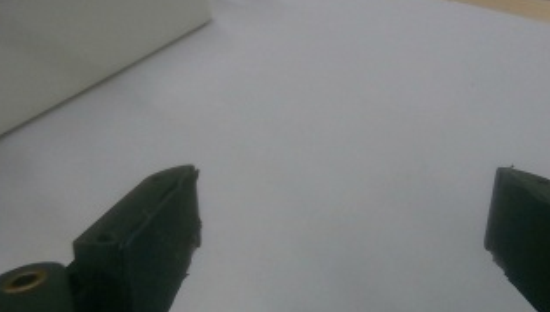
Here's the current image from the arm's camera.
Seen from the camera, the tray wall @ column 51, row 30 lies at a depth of 0.31 m.
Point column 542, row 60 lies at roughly 0.29 m from the camera.
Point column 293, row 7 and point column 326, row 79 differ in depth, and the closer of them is point column 326, row 79.
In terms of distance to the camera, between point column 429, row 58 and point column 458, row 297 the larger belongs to point column 429, row 58.
